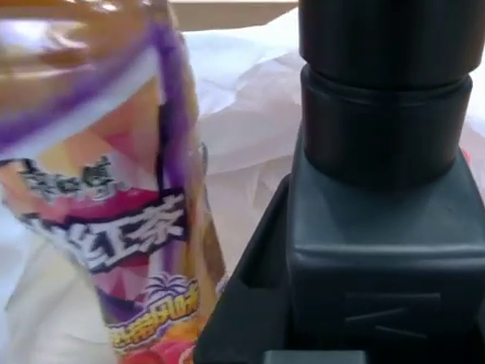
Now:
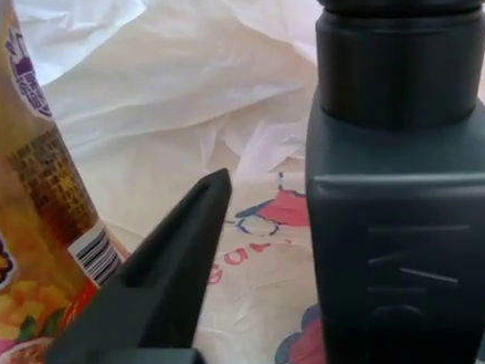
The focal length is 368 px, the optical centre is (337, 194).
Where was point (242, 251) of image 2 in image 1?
hidden
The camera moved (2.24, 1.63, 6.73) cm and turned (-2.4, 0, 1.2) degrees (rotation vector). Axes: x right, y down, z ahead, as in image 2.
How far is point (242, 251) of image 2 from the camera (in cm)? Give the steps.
Same point in image 1: hidden, so can't triangulate
Depth ≈ 21.2 cm
